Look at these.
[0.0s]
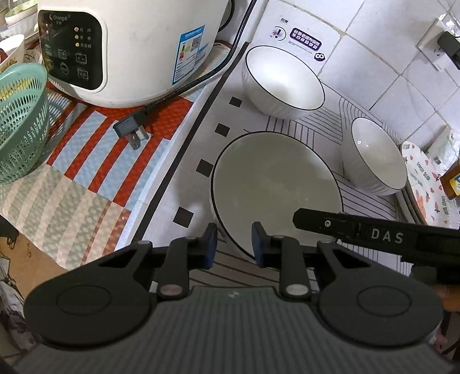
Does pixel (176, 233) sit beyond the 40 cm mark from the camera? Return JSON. {"answer": false}
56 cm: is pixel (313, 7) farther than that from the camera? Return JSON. {"answer": false}
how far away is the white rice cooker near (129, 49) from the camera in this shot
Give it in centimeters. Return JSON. {"answer_cm": 14.4}
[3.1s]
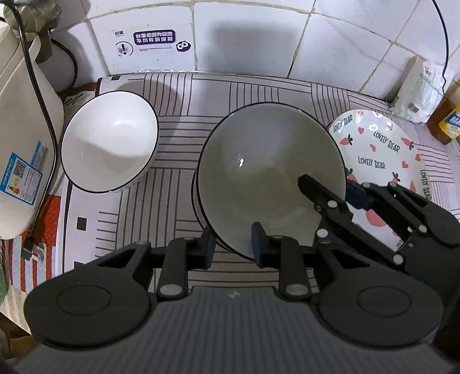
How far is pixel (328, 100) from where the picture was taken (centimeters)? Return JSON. {"answer_cm": 29.8}
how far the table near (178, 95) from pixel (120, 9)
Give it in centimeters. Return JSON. {"answer_cm": 15.3}
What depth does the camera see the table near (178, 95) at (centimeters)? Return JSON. {"answer_cm": 27.8}
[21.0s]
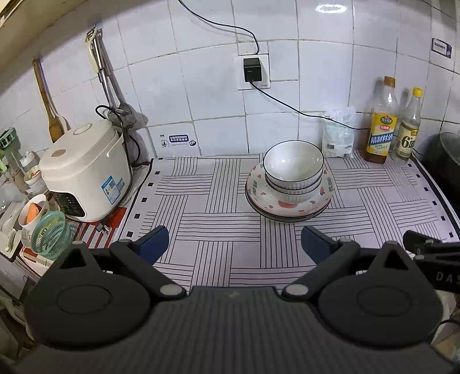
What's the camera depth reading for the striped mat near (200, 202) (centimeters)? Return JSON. {"answer_cm": 51.1}
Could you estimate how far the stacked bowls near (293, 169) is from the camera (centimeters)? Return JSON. {"answer_cm": 42.7}
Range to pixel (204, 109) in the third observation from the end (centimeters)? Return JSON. {"answer_cm": 25.3}
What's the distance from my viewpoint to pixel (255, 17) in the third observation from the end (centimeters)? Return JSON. {"answer_cm": 31.2}
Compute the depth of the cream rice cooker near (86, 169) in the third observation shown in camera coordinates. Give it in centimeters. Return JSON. {"answer_cm": 40.1}
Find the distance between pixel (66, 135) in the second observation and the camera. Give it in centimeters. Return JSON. {"answer_cm": 18.1}
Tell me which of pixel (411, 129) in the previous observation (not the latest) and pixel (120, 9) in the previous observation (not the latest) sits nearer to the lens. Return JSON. {"answer": "pixel (120, 9) in the previous observation (not the latest)"}
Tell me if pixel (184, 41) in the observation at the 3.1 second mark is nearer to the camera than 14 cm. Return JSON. {"answer": false}
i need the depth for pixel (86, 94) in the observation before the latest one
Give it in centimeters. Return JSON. {"answer_cm": 27.5}
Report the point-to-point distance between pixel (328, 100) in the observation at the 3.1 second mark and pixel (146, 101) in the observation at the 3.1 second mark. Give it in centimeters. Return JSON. {"answer_cm": 26.2}
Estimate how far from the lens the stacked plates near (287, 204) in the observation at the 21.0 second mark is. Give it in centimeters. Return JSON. {"answer_cm": 44.5}
